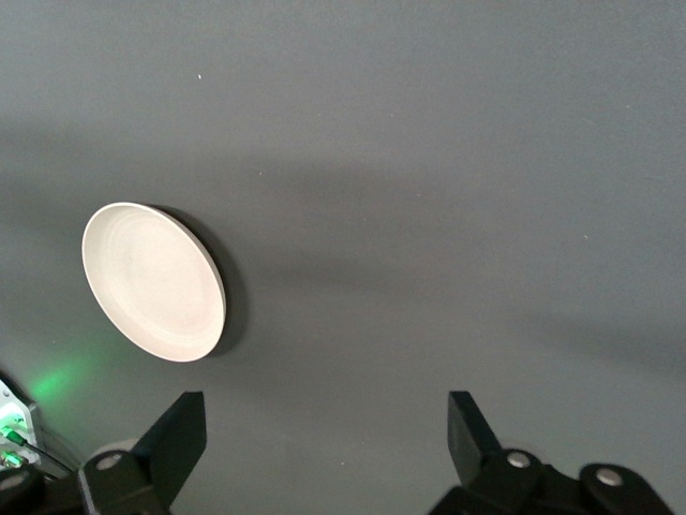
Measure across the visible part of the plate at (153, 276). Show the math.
True span ≈ 19.4 cm
Edges: (91, 217), (217, 343)
Apparent span = √((217 − 91)² + (343 − 217)²) = 178 px
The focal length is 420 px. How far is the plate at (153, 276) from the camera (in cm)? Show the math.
Depth = focal length × true span ÷ apparent span = 420 × 19.4 ÷ 178 = 45.8 cm
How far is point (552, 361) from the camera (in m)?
0.359
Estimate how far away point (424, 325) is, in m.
0.389
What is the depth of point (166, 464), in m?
0.120
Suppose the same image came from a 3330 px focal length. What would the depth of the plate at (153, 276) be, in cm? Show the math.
Depth = focal length × true span ÷ apparent span = 3330 × 19.4 ÷ 178 = 362.9 cm
